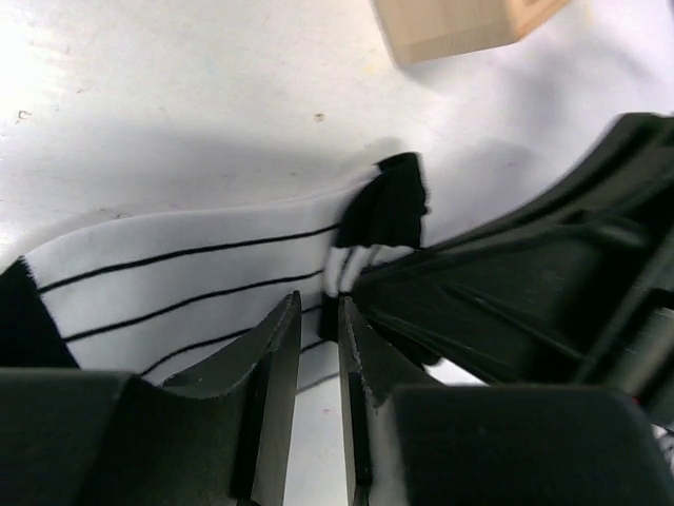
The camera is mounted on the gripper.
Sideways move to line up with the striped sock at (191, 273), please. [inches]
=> 1.6 left
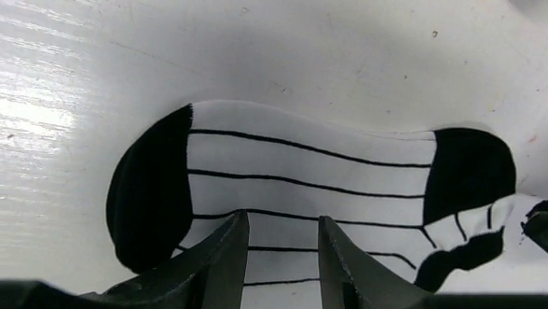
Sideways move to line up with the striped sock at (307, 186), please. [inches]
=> 0.4 right
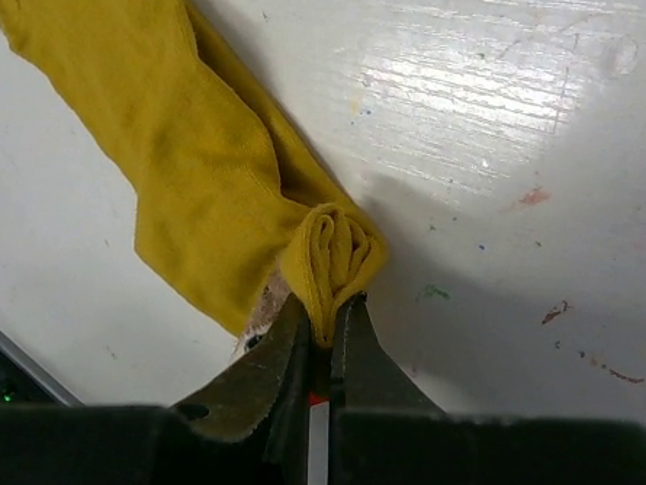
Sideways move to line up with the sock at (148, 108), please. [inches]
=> 2.2 left
